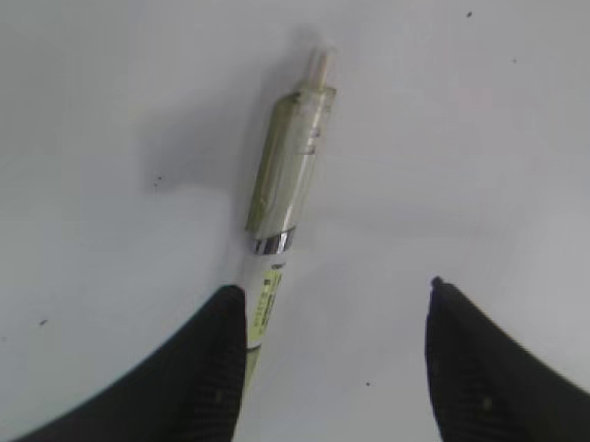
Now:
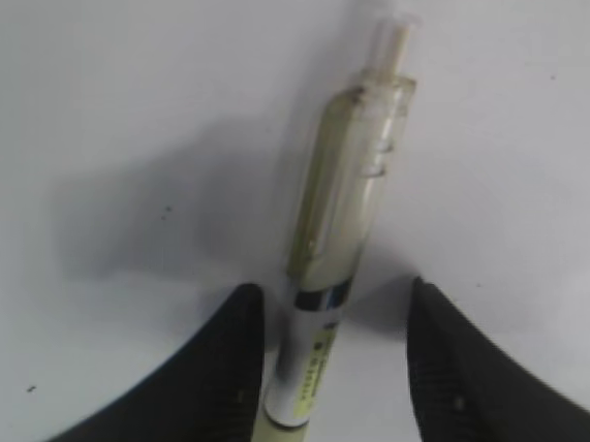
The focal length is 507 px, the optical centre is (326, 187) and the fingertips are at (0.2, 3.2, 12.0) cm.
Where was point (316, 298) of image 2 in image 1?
[267, 244]
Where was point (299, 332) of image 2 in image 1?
[253, 271]
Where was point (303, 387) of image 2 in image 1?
[255, 316]
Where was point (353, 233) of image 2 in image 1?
[294, 194]
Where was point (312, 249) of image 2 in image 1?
[264, 207]
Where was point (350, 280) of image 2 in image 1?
[294, 228]
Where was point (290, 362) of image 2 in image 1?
[246, 296]
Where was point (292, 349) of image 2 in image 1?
[246, 284]
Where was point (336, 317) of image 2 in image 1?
[283, 259]
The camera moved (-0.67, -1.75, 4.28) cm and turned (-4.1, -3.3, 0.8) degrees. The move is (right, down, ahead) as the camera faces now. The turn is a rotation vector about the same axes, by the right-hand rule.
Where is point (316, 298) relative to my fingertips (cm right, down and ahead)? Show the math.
Same point in image 1: (267, 244)
Lens distortion: small
With the camera's turn undone = (267, 244) rotated by (4.1, 3.3, -0.8) degrees = (297, 208)
Parallax in y = 208 - 298 = -90 px
Pixels from centre = 208 - 187 = 21 px
Depth = (focal length * move down - pixels from centre * move ahead) / parallax = (507 * (-1.75) - 21 * 4.28) / (-90) = (-887.25 - 89.88) / (-90) = -977.13 / (-90) = 10.9 cm
Right of the camera = (x - centre x) * depth / focal length = (316 - 326) * 10.9 / 507 = -0.2 cm
Down from the camera = (y - centre y) * depth / focal length = (298 - 187) * 10.9 / 507 = 2.4 cm
From the fingertips = (right, down, depth) - fingertips = (-0.2, 2.4, 10.9) - (0.2, 3.2, 12.0) = (-0.4, -0.8, -1.1) cm
If I closed now, would that point be between the fingertips? maybe
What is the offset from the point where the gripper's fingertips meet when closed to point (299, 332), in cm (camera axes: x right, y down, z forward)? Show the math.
Same point in image 1: (253, 271)
Lens distortion: small
With the camera's turn undone = (253, 271) rotated by (4.1, 3.3, -0.8) degrees = (284, 234)
Parallax in y = 234 - 332 = -98 px
Pixels from centre = 234 - 187 = 47 px
Depth = (focal length * move down - pixels from centre * move ahead) / parallax = (507 * (-1.75) - 47 * 4.28) / (-98) = (-887.25 - 201.16) / (-98) = -1088.41 / (-98) = 11.1 cm
Right of the camera = (x - centre x) * depth / focal length = (299 - 326) * 11.1 / 507 = -0.6 cm
Down from the camera = (y - centre y) * depth / focal length = (332 - 187) * 11.1 / 507 = 3.2 cm
From the fingertips = (right, down, depth) - fingertips = (-0.6, 3.2, 11.1) - (0.2, 3.2, 12.0) = (-0.8, 0.0, -0.9) cm
If I closed now, would that point be between the fingertips? yes
